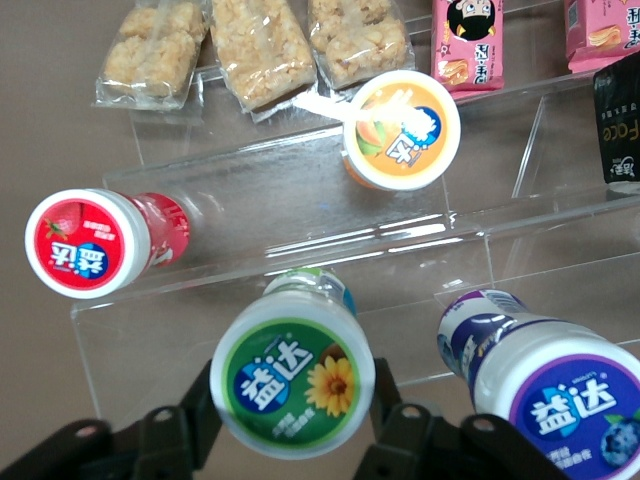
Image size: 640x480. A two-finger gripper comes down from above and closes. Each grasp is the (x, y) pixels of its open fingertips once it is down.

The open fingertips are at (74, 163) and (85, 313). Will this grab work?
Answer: Yes

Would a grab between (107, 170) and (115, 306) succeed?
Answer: Yes

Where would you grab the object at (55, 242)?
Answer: [[100, 172], [127, 305]]

